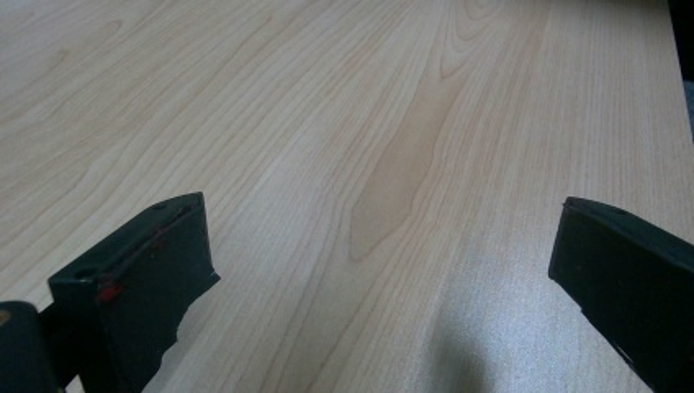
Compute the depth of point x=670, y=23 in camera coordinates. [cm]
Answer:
25 centimetres
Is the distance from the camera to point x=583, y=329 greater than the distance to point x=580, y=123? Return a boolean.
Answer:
false
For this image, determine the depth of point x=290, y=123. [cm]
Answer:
18 centimetres
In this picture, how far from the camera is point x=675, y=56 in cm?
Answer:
22 centimetres
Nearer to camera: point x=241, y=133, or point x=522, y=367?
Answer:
point x=522, y=367
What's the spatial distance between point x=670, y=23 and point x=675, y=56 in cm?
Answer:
4 centimetres
